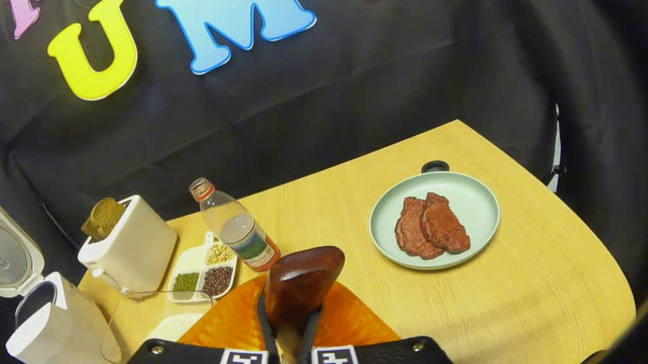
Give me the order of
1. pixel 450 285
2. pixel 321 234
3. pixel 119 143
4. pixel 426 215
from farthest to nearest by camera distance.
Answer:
pixel 119 143 → pixel 321 234 → pixel 426 215 → pixel 450 285

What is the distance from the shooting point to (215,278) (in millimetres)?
470

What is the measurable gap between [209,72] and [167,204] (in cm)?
48.4

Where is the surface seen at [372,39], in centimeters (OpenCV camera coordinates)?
(13.1, -38.8, 58.8)

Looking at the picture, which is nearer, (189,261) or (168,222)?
(189,261)

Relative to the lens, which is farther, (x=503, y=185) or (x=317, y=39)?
(x=317, y=39)

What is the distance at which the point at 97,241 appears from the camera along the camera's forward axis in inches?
16.45

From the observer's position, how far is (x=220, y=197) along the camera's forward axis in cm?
35.3

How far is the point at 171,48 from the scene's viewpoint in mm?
547

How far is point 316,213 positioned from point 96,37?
31.86 inches

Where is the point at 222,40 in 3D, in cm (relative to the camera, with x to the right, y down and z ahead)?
(-24.1, -39.2, 56.5)

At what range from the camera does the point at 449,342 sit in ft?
0.837

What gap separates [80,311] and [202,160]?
0.556 metres

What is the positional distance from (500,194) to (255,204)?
1.729 feet

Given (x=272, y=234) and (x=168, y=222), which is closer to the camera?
(x=272, y=234)

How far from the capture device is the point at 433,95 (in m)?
0.671

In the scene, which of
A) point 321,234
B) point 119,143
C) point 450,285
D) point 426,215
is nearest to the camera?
point 450,285

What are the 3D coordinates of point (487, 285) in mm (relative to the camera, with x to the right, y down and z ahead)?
(219, 158, 296)

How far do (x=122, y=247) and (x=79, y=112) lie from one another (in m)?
0.531

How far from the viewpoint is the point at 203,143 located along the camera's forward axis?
693mm

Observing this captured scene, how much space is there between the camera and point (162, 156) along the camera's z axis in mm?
693

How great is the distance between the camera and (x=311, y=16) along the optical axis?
0.553m

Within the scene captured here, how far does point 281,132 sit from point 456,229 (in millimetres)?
506
